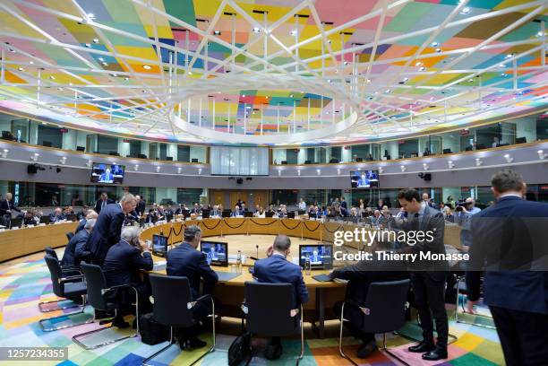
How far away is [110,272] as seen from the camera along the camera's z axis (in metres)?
3.77

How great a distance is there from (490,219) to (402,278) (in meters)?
1.36

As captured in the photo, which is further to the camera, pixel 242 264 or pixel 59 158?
pixel 59 158

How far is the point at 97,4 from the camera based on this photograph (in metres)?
6.24

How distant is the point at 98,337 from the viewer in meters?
3.80

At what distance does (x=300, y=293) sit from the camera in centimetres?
307

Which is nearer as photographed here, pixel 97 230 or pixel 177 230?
pixel 97 230

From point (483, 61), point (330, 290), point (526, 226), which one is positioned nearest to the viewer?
point (526, 226)

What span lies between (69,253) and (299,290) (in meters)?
4.12

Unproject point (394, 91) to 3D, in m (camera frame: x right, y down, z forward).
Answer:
(4.74, -3.61, 11.72)

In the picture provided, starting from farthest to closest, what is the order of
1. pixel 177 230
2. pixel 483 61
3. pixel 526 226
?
pixel 177 230 > pixel 483 61 > pixel 526 226

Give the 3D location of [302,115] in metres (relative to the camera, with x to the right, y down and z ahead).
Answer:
(1.46, -3.51, 15.44)

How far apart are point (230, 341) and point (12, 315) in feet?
11.3

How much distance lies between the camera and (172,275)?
3287mm

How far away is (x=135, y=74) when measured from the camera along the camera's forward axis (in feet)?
23.9

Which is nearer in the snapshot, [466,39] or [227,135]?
[466,39]

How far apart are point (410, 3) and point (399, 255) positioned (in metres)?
5.34

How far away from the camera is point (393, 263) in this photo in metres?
3.31

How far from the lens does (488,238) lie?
7.13 ft

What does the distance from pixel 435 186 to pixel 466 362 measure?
545 inches

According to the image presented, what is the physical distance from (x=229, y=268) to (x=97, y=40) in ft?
23.5

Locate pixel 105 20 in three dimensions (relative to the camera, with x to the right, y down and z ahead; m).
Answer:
(-3.91, -3.77, 6.90)

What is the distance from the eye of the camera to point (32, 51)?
836cm
